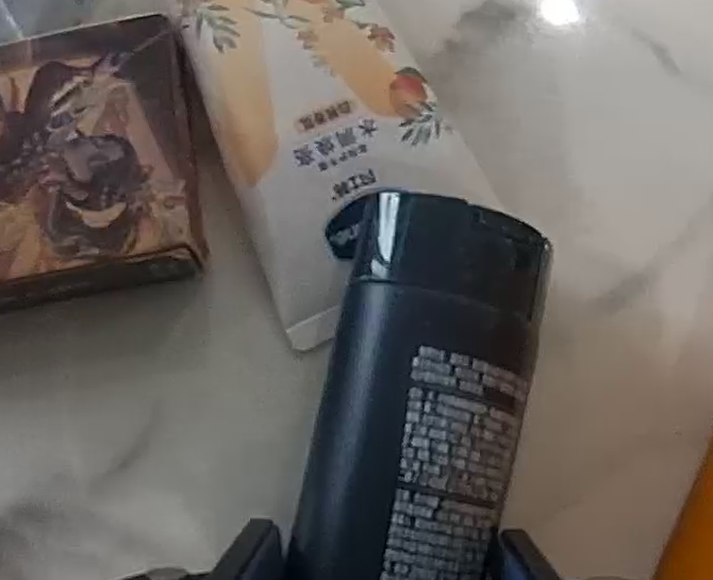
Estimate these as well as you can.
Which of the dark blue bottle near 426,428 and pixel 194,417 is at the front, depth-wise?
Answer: The dark blue bottle near 426,428
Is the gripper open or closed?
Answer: Partly open, around a bottle
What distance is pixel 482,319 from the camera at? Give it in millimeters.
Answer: 129 millimeters
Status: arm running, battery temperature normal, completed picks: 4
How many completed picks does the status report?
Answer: The status reports 4 completed picks.
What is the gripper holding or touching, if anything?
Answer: The gripper has a dark bottle with pale printed text between its fingers.
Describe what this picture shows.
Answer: A dark capped bottle sits between two black gripper fingers above a marbled white surface, with a white tube decorated with fruit and leaves and a dark box with a picture on it nearby.
